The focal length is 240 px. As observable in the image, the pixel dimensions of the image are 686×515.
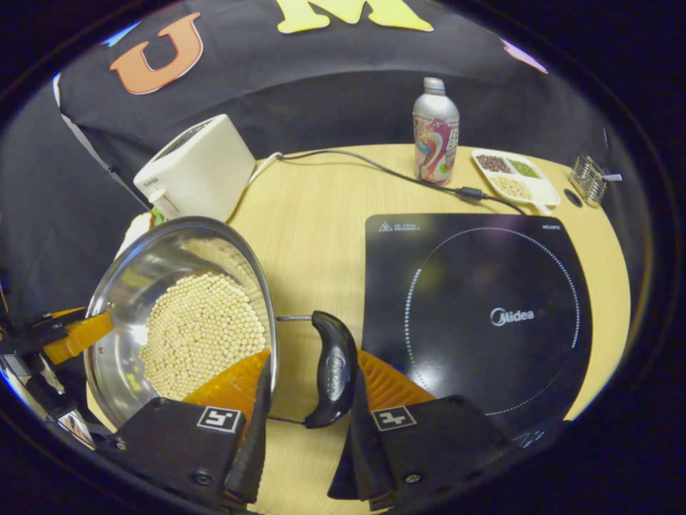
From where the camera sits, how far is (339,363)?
0.109 metres

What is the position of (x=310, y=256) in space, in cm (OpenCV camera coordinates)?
(-4.1, -0.2, 29.0)

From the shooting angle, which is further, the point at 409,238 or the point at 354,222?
the point at 354,222

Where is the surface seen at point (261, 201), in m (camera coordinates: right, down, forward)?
(-0.141, -0.115, 0.380)

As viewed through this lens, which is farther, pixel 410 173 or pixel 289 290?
pixel 410 173

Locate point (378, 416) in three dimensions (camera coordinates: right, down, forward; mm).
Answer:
(16, 66, 65)

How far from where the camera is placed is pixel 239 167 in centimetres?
38.0

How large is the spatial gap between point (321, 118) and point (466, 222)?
1.439ft

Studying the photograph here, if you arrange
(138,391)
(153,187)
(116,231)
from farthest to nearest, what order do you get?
(116,231) > (153,187) > (138,391)

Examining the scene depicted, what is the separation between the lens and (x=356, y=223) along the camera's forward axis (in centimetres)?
31.0

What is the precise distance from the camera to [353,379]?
10.4 cm

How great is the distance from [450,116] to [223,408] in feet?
1.232

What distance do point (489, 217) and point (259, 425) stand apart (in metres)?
0.286

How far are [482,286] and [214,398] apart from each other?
219 millimetres

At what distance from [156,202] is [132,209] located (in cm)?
43.3

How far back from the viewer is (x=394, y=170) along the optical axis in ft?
1.214

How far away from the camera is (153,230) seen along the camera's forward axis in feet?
0.594

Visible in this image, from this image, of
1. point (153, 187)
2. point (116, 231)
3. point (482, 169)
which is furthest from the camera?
point (116, 231)

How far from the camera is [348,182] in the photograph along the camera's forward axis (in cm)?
36.9

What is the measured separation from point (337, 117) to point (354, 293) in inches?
18.32

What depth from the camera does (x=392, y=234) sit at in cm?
23.5

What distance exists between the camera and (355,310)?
23.6 cm

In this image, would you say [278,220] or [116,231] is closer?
[278,220]
